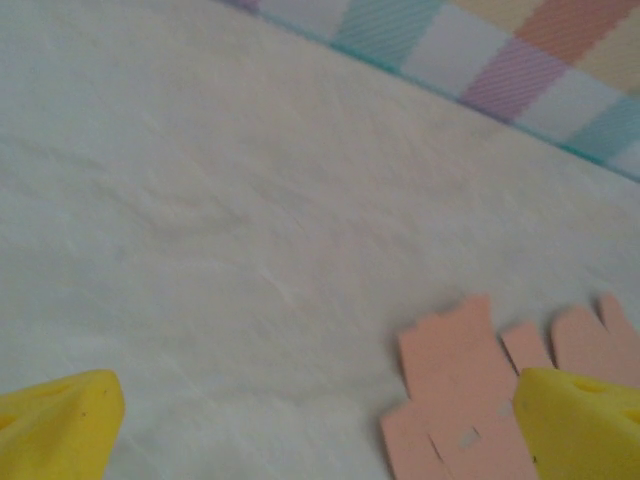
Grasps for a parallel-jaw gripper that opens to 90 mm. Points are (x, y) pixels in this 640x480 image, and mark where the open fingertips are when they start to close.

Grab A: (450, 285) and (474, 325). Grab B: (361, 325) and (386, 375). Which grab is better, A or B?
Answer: A

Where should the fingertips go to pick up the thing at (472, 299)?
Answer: [[435, 283], [471, 340]]

